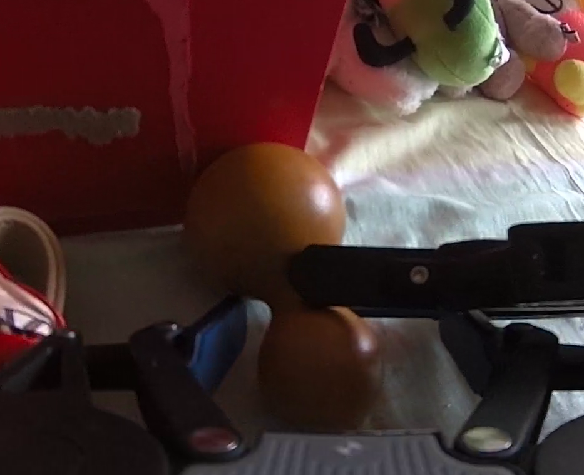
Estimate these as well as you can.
Can you tell me whether the spot at pixel (26, 396) or the spot at pixel (524, 17) is closer to the camera? Use a full sentence.
Of the spot at pixel (26, 396) and the spot at pixel (524, 17), the shallower in depth is the spot at pixel (26, 396).

Depth reading at the spot at pixel (572, 125)? No need to be exact. Use a full sentence.
From where the picture was taken, the spot at pixel (572, 125) is about 34cm away.

please estimate depth for the spot at pixel (356, 232)
No need to be exact. Use a full sentence.
The distance from the camera to the spot at pixel (356, 232) comes out to 21cm.

Camera distance of the spot at pixel (338, 224)? No need to be exact. Use a full sentence.
From where the picture was taken, the spot at pixel (338, 224) is about 15cm away.

I want the one farther from the camera, the spot at pixel (102, 175) or the spot at pixel (472, 271). Use a full sentence.
For the spot at pixel (102, 175) versus the spot at pixel (472, 271), the deeper object is the spot at pixel (102, 175).

